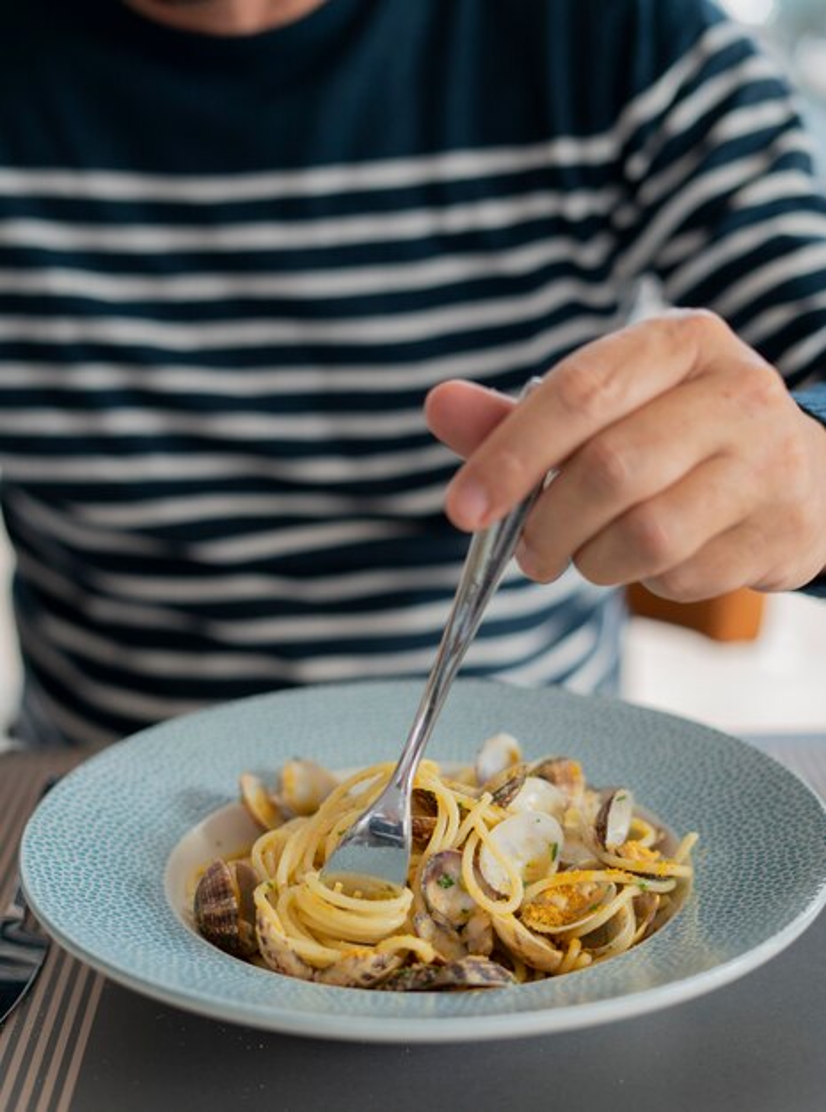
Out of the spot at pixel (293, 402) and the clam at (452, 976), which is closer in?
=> The clam at (452, 976) is closest.
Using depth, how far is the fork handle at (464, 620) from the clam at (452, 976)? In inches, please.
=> About 4.9 inches.
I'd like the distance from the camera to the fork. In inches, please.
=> Roughly 28.3 inches from the viewpoint.
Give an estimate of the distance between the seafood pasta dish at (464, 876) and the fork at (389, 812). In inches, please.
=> I get 1.7 inches.
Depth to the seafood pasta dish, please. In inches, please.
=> 27.1 inches or so.
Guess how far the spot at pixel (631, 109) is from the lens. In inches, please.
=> I'd say 40.1 inches.
